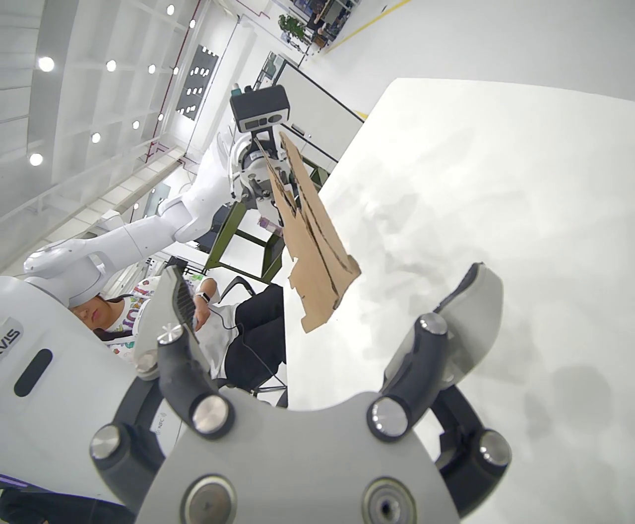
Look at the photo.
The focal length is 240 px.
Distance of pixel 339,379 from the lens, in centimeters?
35.5

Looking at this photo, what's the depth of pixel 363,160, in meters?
0.539

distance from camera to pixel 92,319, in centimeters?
78.3

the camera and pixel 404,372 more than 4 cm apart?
yes

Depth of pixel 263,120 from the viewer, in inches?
11.1

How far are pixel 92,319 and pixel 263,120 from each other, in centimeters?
95.7

